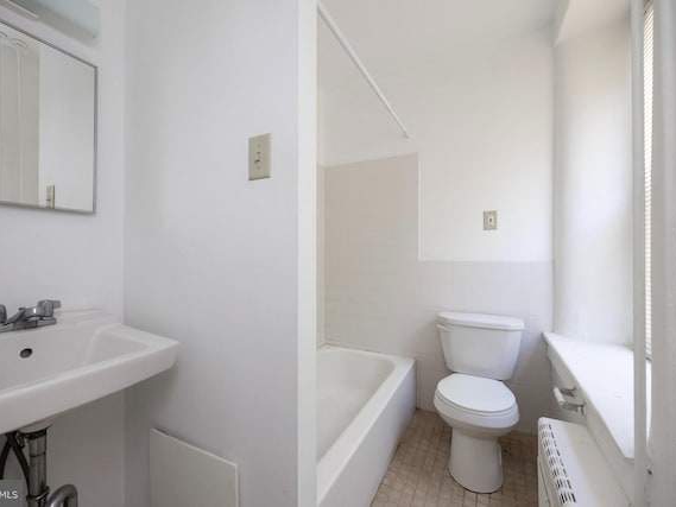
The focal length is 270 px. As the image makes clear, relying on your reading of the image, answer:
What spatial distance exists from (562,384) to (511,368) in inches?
9.0

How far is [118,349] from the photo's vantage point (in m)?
0.80

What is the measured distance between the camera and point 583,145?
1498 mm

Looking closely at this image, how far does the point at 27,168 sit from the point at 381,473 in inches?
74.8

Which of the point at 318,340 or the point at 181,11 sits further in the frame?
the point at 318,340

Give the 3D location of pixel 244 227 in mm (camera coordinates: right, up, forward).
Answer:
(-269, 74, 755)

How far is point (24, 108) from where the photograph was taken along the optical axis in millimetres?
809

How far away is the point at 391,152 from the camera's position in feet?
6.54

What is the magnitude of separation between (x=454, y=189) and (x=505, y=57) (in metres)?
0.83

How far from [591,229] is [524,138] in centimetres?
63

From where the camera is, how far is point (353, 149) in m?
2.13

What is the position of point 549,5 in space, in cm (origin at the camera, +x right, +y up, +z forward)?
(108, 129, 149)

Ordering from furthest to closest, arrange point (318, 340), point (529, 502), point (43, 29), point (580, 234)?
point (318, 340), point (580, 234), point (529, 502), point (43, 29)

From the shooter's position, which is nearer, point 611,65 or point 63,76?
point 63,76

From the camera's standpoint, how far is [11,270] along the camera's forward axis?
0.79 metres

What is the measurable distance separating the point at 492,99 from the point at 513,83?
0.13m

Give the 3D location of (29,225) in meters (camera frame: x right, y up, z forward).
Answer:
(-1.02, 0.09, 0.83)

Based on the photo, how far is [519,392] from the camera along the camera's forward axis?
1.72 metres

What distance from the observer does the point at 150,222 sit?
0.98 metres

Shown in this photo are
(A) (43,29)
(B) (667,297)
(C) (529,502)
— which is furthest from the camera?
(C) (529,502)

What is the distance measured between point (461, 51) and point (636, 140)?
5.29 ft

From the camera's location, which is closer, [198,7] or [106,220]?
[198,7]

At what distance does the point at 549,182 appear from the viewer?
167cm
